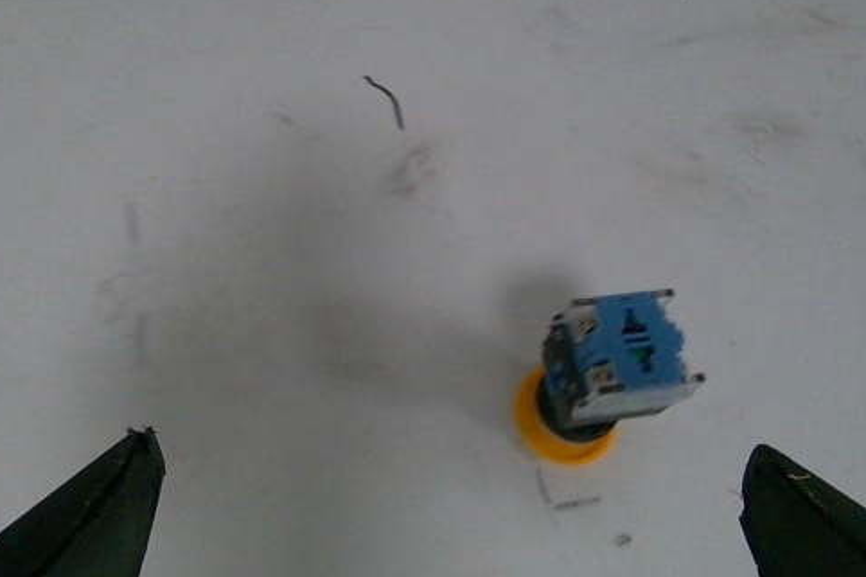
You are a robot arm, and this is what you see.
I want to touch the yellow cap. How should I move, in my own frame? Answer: 54mm to the right; 109mm down; 116mm forward
